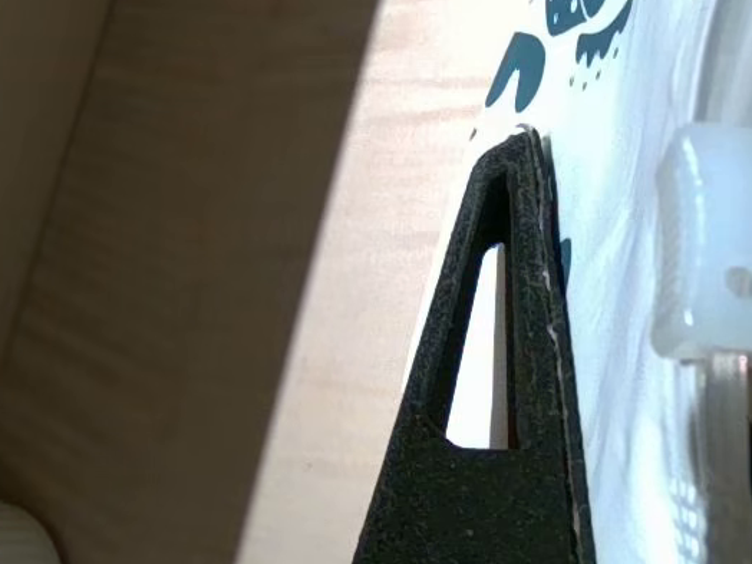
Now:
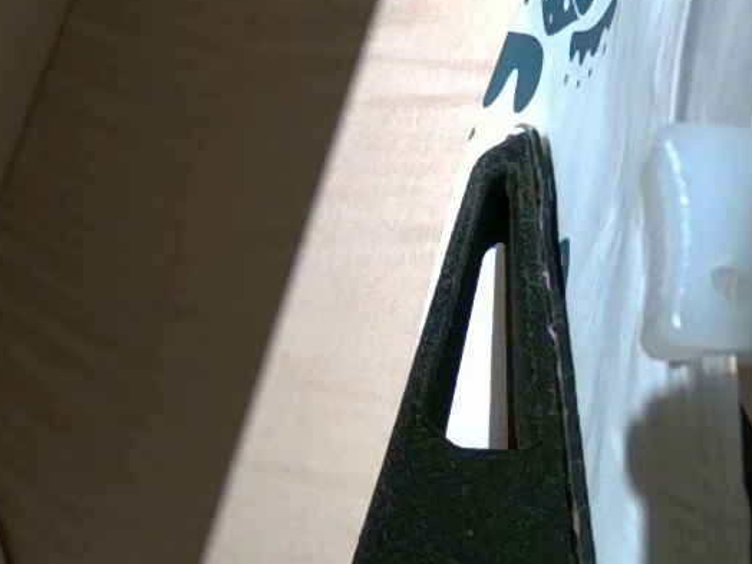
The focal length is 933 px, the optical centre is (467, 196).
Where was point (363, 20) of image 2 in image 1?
[360, 47]
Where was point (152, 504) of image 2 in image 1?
[191, 505]
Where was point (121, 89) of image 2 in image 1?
[145, 127]
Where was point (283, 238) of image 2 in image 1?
[296, 253]
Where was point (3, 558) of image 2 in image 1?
out of view
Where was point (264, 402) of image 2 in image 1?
[287, 404]
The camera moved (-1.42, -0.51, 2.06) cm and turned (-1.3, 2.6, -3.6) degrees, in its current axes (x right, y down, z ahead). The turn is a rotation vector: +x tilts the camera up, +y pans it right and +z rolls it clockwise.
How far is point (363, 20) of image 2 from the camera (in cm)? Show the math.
Match in image 1: (360, 47)
Lens distortion: small
Corrected for the turn = (360, 47) rotated by (1.3, -2.6, 3.6) degrees = (327, 16)
Shift in x = 327 − 363 = -36 px
Pixels from centre = 327 − 467 = -140 px
Depth = (focal length × move right − pixels from centre × move ahead) ÷ shift = (933 × (-1.42) − (-140) × 2.06) ÷ (-36) = (-1324.86 − (-288.4)) ÷ (-36) = -1036.46 ÷ (-36) = 28.8 cm
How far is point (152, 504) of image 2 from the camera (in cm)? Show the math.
Match in image 1: (191, 505)
Lens distortion: small
Corrected for the turn = (191, 505) rotated by (1.3, -2.6, 3.6) degrees = (128, 467)
Shift in y = 467 − 504 = -37 px
Pixels from centre = 467 − 196 = 271 px
Depth = (focal length × move down − pixels from centre × move ahead) ÷ shift = (933 × (-0.51) − 271 × 2.06) ÷ (-37) = (-475.83 − 558.26) ÷ (-37) = -1034.09 ÷ (-37) = 27.9 cm
